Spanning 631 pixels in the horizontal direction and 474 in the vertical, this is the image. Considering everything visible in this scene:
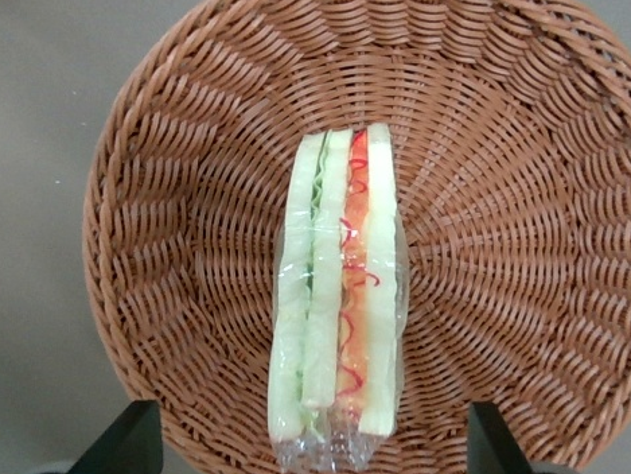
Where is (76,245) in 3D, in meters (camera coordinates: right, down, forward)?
(-0.144, 0.005, 0.326)

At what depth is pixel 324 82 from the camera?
0.908ft

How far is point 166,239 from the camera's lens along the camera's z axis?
0.29 metres

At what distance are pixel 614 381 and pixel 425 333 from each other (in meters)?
0.10

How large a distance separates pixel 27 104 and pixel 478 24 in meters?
0.25

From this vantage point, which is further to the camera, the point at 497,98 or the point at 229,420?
the point at 229,420

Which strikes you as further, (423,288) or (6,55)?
(6,55)

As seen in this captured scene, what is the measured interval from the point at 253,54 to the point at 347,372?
161mm

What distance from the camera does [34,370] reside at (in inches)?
13.64

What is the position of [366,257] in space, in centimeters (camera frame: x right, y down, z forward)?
(2.2, 0.9, 21.8)

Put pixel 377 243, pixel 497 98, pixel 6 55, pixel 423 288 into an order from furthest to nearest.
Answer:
pixel 6 55 → pixel 423 288 → pixel 497 98 → pixel 377 243

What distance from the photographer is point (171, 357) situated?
0.29 metres

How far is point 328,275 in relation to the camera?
21.5cm

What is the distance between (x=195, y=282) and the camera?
0.31 m

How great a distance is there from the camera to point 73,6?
29.9cm

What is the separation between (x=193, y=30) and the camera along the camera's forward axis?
241 millimetres

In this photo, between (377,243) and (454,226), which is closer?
(377,243)

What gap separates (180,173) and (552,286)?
212 millimetres

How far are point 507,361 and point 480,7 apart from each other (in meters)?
0.19

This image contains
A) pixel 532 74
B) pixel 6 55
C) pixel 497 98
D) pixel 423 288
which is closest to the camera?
pixel 532 74

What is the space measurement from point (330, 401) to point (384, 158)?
114mm

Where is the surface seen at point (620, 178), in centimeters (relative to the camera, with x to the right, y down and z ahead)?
(14.8, -2.8, 24.1)

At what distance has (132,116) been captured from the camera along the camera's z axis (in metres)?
0.25
